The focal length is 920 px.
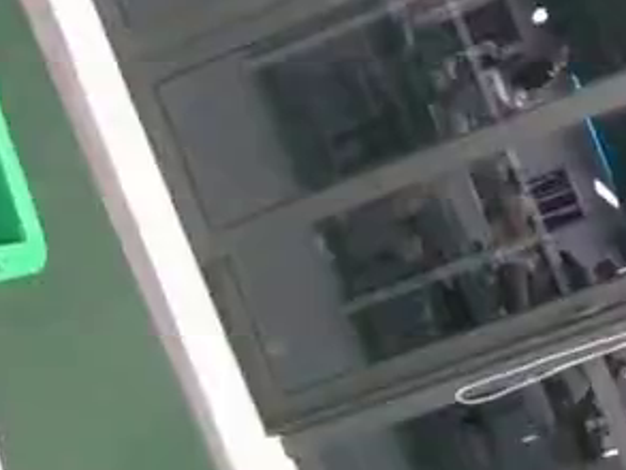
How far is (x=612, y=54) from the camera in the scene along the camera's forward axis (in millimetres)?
2498

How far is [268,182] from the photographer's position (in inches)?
106.67

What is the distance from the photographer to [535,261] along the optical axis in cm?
264.1

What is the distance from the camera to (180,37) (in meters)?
2.615

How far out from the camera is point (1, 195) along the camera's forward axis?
1.480 ft
